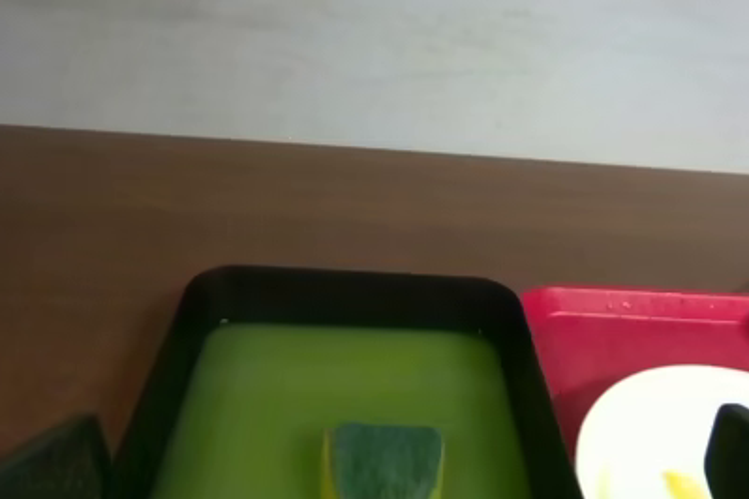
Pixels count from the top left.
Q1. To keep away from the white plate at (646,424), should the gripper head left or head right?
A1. left

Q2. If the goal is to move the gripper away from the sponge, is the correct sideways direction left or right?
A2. right

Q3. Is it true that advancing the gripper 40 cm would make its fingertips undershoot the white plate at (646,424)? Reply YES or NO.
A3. NO

